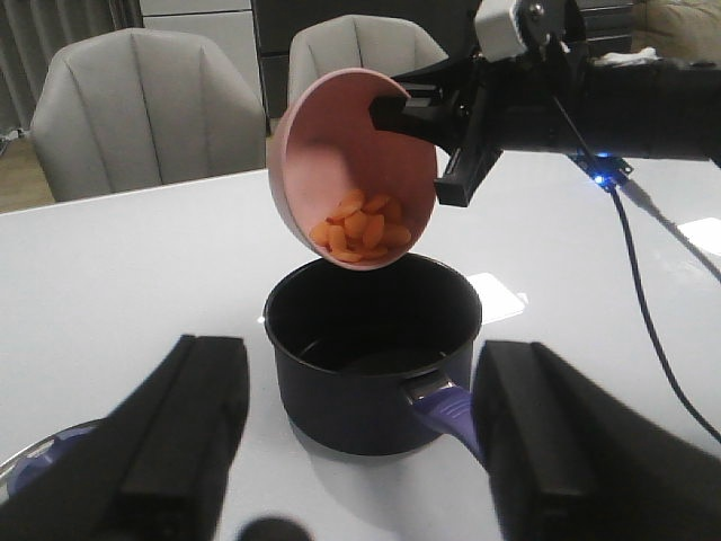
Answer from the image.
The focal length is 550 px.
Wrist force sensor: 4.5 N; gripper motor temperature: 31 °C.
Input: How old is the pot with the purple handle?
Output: Can't tell from a photo.
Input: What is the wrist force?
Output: The wrist force sensor reads 4.5 N.
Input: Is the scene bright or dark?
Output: The scene is brightly lit.
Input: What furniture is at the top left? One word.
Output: Chair
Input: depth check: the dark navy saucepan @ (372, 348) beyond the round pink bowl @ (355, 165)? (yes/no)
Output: Yes.
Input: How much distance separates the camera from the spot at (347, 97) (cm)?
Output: 37.7
